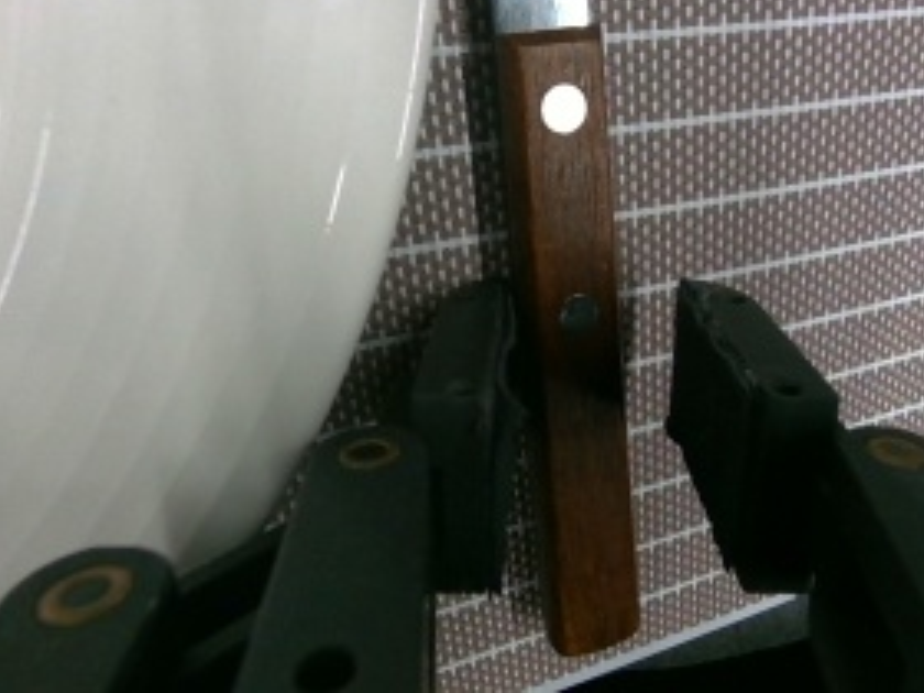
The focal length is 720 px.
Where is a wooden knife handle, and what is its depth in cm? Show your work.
Pixel: (556, 156)
Edges: (548, 31), (595, 649)
Size in the image = sqrt((595 - 548)^2 + (649 - 31)^2) = 620 px
Actual size: about 8.5 cm
Distance = focal length * actual size / size in the image = 720 * 8.5 / 620 = 9.9 cm
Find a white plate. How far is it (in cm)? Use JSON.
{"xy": [133, 70], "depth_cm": 5.8}
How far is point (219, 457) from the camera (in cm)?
7.0
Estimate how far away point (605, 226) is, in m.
0.09
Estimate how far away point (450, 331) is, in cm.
8.0
